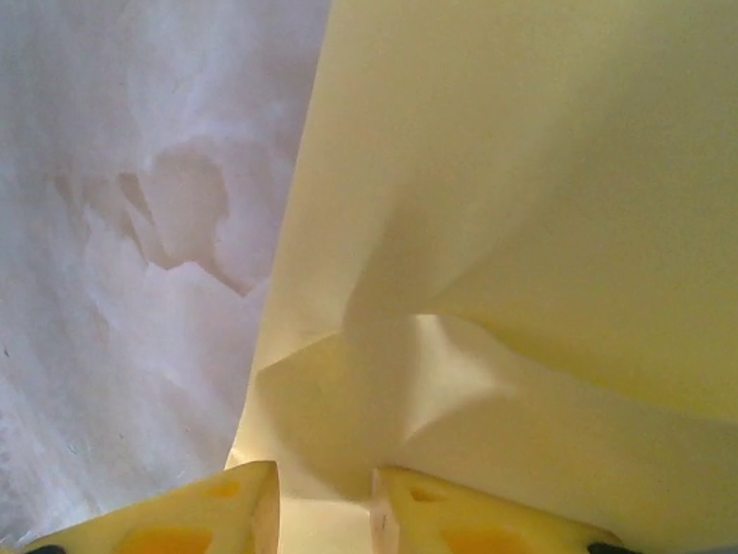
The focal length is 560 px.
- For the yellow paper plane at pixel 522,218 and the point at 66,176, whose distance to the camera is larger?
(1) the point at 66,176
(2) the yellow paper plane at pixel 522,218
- 1
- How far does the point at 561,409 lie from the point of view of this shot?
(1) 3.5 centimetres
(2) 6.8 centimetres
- 2
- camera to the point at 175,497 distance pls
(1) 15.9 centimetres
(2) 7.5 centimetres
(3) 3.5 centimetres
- 2
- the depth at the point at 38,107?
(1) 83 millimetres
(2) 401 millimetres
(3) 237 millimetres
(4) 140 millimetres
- 4
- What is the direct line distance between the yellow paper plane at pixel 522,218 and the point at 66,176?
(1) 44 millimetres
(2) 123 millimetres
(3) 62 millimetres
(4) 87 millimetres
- 2
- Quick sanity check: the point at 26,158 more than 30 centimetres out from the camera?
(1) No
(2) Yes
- 1
